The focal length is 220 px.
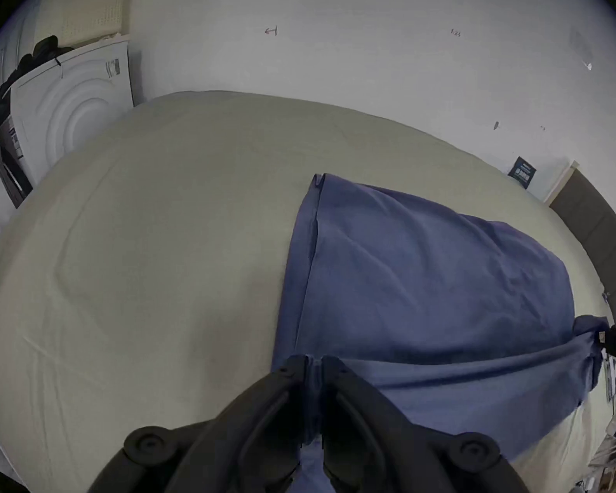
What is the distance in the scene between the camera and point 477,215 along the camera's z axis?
1.139 feet

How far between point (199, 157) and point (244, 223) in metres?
0.188

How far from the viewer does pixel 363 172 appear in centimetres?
35.0

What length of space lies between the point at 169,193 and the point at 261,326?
0.716 feet

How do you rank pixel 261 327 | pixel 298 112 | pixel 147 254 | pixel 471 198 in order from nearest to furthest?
pixel 261 327, pixel 147 254, pixel 471 198, pixel 298 112

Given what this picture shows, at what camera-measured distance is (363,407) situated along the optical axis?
0.059m

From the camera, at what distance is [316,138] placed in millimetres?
426

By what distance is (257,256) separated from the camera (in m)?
0.204

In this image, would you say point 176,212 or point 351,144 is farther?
point 351,144

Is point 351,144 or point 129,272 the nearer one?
point 129,272

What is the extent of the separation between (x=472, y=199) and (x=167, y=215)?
0.556 m

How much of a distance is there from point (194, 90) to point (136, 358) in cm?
104.7

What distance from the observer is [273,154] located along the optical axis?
0.345 metres

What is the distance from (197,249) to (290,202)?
4.73 inches

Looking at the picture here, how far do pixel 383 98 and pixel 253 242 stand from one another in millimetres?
832

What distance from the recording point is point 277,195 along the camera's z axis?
0.888 feet

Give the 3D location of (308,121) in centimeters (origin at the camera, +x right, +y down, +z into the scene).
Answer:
(0.0, -32.0, 50.9)

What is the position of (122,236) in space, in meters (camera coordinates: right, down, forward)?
(-0.214, -0.017, 0.197)

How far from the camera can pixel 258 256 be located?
20.4 cm

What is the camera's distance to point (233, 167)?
30.4cm

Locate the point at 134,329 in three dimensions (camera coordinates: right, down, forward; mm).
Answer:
(-146, 65, 139)

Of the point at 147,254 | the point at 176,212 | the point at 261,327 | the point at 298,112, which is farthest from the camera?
the point at 298,112

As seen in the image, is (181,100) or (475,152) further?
(475,152)
